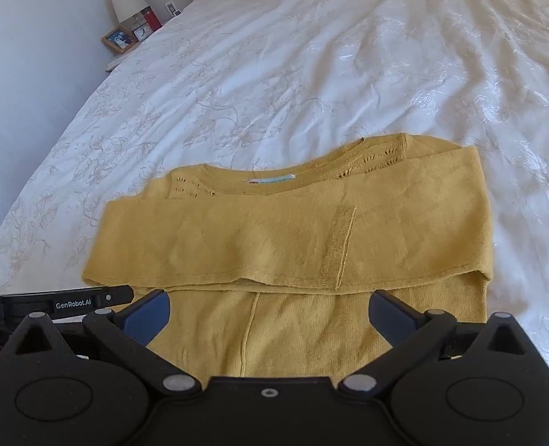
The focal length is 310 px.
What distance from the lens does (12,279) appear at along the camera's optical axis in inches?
17.18

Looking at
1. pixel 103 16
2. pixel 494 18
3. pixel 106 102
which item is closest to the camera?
pixel 494 18

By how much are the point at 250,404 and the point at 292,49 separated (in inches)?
23.90

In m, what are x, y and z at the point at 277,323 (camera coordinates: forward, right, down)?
(0.251, 0.003, 0.085)

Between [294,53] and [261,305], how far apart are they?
1.526 ft

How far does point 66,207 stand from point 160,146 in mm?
234

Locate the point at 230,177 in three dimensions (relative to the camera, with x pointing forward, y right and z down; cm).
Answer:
(37.2, -5.4, -5.6)

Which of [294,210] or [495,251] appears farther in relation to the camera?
[294,210]

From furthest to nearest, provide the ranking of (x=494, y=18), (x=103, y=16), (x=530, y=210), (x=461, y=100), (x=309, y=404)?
(x=103, y=16) → (x=494, y=18) → (x=461, y=100) → (x=530, y=210) → (x=309, y=404)

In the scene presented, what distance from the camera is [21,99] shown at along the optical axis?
101.8 centimetres

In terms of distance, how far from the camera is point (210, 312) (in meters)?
0.281

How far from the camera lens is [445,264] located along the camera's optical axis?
0.720 feet

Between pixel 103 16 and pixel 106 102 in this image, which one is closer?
pixel 106 102

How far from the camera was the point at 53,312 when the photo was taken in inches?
6.68

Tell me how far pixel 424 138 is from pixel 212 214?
25.2 cm

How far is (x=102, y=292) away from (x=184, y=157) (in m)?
0.266

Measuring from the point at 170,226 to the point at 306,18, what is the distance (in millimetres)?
582

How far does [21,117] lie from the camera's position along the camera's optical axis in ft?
3.401

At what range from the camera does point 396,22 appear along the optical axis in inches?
19.07

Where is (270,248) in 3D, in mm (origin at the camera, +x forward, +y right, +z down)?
(293, -4, 24)

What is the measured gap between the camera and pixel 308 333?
240 mm

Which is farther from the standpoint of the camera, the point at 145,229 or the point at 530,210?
the point at 145,229

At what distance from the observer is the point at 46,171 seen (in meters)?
0.597
